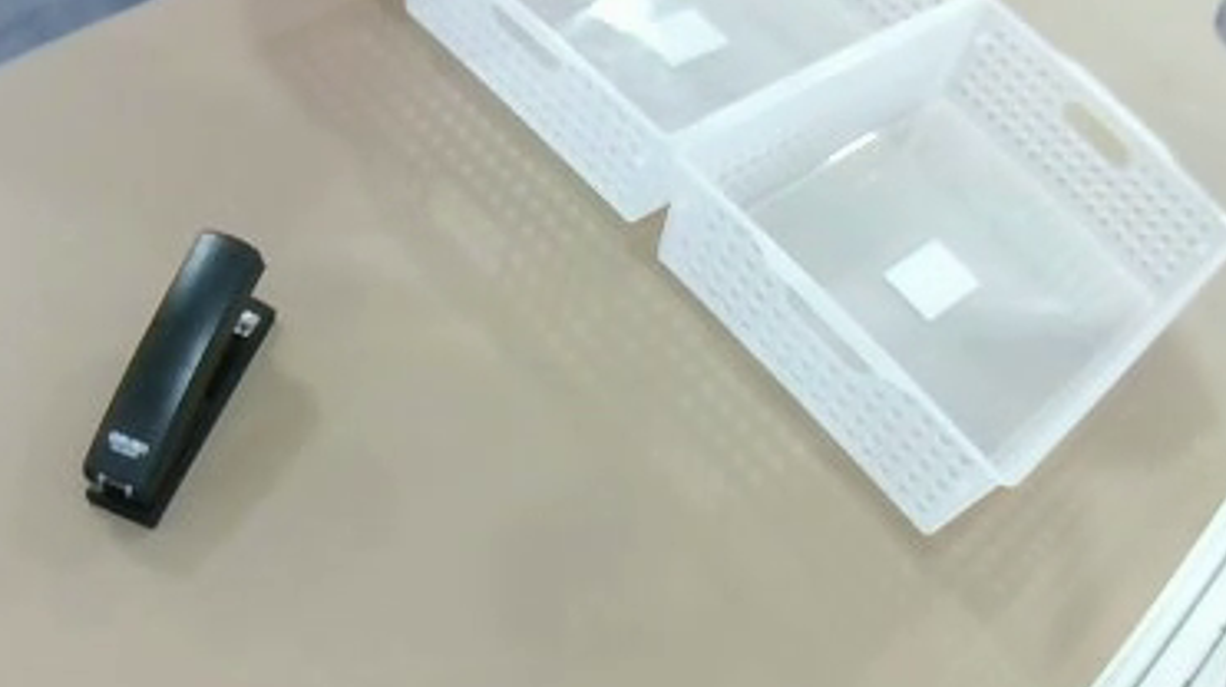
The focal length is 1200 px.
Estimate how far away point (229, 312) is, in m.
0.476
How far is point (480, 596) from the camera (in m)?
0.488
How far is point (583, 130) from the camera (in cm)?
57.9
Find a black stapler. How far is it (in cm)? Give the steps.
Pixel: (206, 331)
Edge pixels: (107, 511), (253, 248)
Span in pixels = sqrt((253 - 107)**2 + (511 - 248)**2) = 301 px
True span ~ 12.2 cm
Depth = focal length * true span / span in pixels = 1200 * 12.2 / 301 = 48.6 cm
